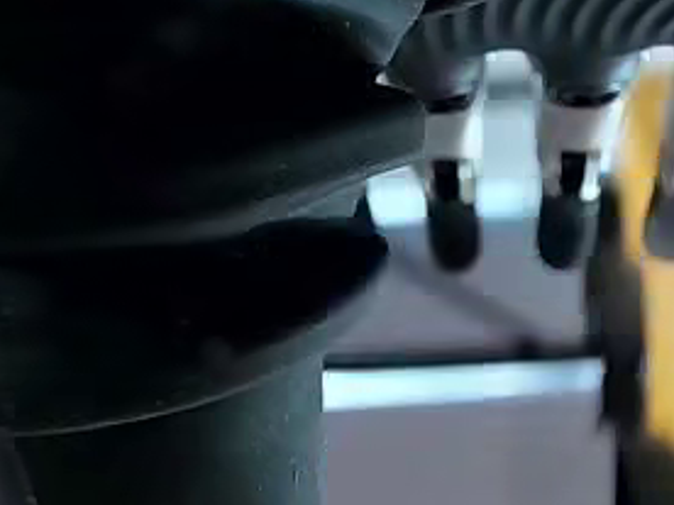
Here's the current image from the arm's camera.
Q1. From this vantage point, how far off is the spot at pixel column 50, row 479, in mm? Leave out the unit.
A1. 66

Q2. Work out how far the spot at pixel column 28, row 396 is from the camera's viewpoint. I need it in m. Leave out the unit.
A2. 0.058

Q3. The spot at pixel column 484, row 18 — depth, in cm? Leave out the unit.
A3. 10.6

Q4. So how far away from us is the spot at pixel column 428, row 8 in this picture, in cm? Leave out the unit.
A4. 7.7

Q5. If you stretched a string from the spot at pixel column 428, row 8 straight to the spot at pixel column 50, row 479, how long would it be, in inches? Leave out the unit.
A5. 2.2

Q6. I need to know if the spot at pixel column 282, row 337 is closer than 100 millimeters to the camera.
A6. Yes

